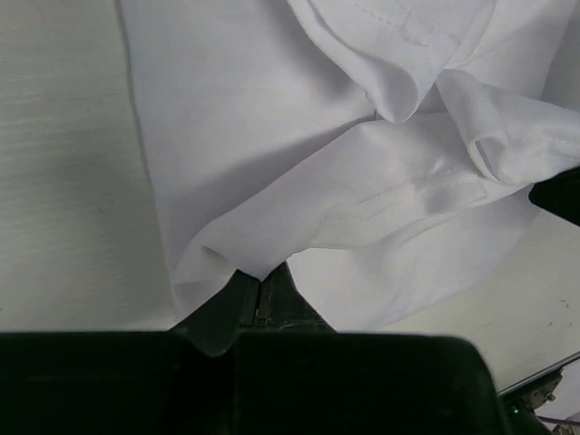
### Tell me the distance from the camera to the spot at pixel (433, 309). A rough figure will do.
The depth is 31 cm.

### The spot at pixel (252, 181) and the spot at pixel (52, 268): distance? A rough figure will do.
Somewhere around 9 cm.

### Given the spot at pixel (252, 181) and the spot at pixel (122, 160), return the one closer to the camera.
Looks like the spot at pixel (122, 160).

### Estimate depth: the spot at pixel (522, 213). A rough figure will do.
Depth: 28 cm.

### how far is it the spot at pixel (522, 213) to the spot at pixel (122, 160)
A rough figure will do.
It's about 26 cm.

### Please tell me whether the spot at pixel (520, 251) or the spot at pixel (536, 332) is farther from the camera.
The more distant is the spot at pixel (536, 332).

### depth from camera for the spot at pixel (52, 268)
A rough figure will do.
It's roughly 16 cm from the lens.

